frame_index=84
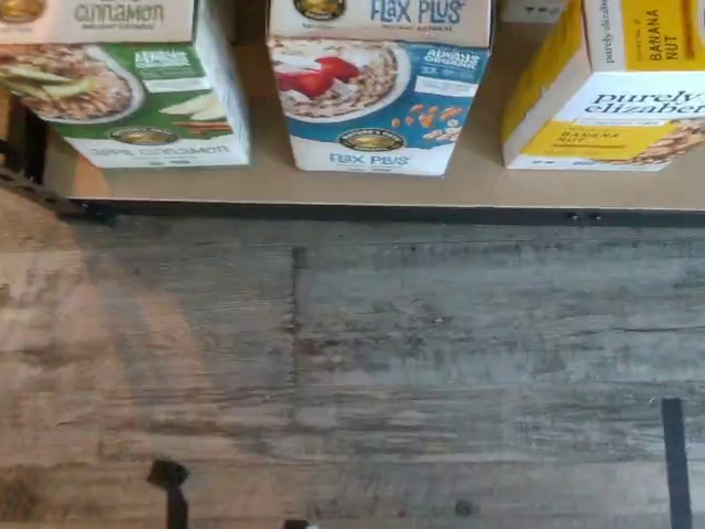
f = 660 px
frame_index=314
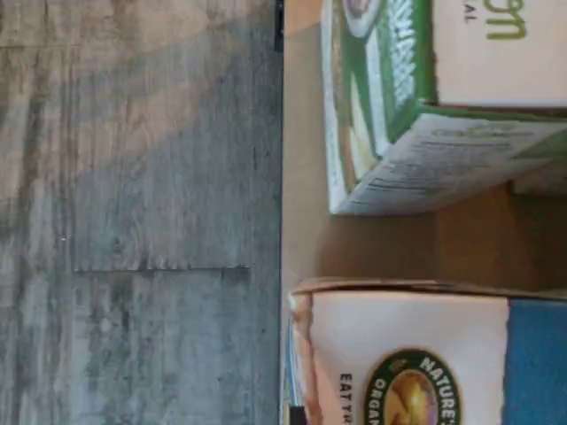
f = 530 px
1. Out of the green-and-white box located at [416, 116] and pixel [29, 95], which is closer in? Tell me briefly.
The green-and-white box located at [416, 116], I think.
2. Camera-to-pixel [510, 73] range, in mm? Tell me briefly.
126 mm.
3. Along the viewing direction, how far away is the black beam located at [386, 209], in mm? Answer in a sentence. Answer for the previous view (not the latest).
I'd say 583 mm.
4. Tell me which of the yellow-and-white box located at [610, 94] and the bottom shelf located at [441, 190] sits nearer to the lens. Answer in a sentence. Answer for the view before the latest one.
The closer one is the yellow-and-white box.
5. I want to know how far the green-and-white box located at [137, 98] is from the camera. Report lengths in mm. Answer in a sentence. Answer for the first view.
The green-and-white box located at [137, 98] sits about 417 mm away.
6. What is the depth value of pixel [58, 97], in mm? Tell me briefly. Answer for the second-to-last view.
Somewhere near 413 mm.
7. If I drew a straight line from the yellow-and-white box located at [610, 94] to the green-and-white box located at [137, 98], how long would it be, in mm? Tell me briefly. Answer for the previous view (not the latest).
About 288 mm apart.
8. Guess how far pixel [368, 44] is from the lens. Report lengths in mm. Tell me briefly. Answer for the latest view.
Looks like 172 mm.
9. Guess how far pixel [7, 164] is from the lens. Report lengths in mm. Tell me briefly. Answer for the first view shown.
Somewhere near 467 mm.
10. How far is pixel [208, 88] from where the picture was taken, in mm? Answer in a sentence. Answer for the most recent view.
I'd say 418 mm.
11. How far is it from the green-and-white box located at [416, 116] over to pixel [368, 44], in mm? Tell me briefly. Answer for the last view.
~52 mm
